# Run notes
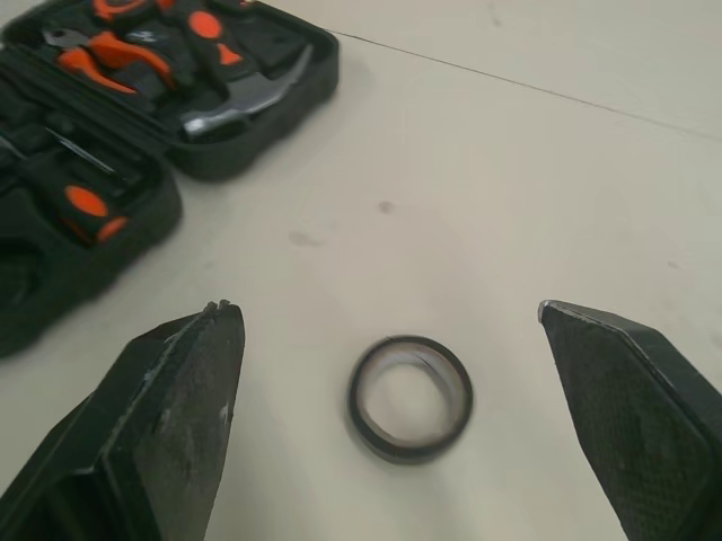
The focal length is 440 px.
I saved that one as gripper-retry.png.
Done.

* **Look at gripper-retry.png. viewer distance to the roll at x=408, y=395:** 18.2 centimeters.
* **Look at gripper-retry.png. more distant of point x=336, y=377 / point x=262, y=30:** Point x=262, y=30.
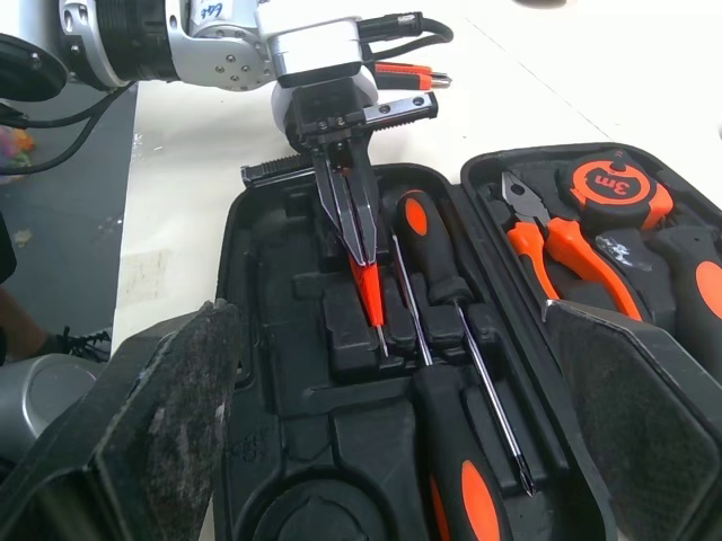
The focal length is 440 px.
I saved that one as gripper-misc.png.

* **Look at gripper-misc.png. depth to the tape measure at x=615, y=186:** 27.7 centimeters.
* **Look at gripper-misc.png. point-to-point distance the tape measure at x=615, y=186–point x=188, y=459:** 29.3 centimeters.
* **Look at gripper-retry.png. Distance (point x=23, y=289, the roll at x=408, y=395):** 18.7 centimeters.
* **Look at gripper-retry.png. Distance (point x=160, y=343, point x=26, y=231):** 21.2 centimeters.
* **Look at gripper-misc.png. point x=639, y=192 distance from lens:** 27.3 centimeters.
